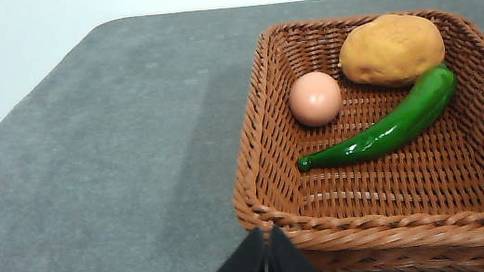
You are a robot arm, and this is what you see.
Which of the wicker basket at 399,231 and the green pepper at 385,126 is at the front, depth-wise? wicker basket
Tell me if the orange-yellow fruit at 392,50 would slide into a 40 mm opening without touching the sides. No.
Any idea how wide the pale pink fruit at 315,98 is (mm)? 44
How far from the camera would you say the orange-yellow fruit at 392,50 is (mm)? 362
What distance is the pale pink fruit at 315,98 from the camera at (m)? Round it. 0.34
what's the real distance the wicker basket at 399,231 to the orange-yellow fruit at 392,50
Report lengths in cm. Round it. 21
